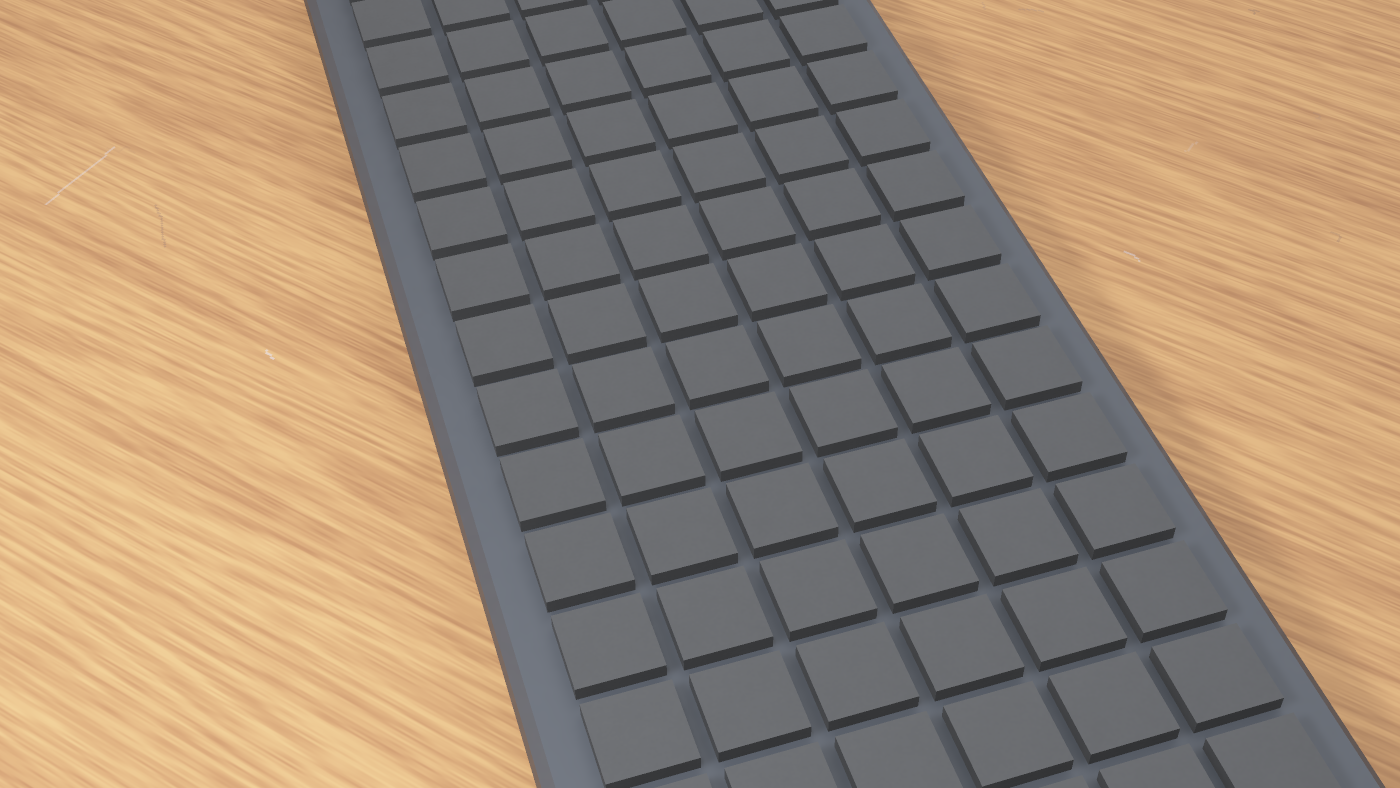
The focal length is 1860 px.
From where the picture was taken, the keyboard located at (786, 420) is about 0.35 meters away.
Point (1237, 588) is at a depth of 0.33 meters.
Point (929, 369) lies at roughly 0.36 meters from the camera.
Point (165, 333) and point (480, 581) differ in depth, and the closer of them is point (480, 581).
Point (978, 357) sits 0.36 meters from the camera.
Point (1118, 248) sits 0.41 meters from the camera.
